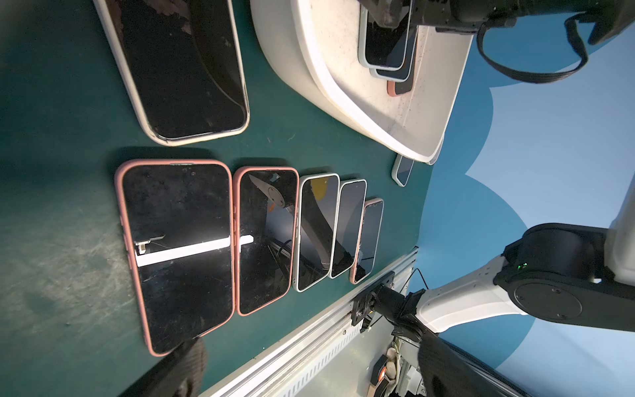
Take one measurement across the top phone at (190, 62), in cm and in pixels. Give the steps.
Actual span ≈ 7.6 cm
Opposite edges: (121, 75), (239, 53)
Apparent span = √((239 − 121)² + (75 − 53)²) = 120 px
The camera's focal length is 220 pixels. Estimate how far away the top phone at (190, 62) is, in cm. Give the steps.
Distance = focal length × actual span / apparent span = 220 × 7.6 / 120 = 13.9 cm
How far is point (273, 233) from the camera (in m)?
0.240
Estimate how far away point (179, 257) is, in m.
0.173
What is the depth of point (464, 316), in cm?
36.1
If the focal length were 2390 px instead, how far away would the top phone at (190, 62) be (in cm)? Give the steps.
Distance = focal length × actual span / apparent span = 2390 × 7.6 / 120 = 151.4 cm
